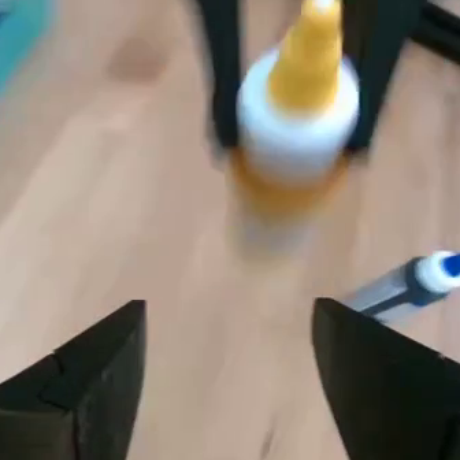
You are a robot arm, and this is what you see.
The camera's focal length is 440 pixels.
Operator: If I wanted my jaws lined up with the bottle near (x=419, y=282), how far would I slide sideways? A rough figure will do. Spell it out.
Robot: Right sixteen centimetres
Operator: How far forward, along the gripper's axis, is the bottle near (x=419, y=282) from the tips of the jaws? A rough figure will do. Spell it out.
Robot: Nineteen centimetres
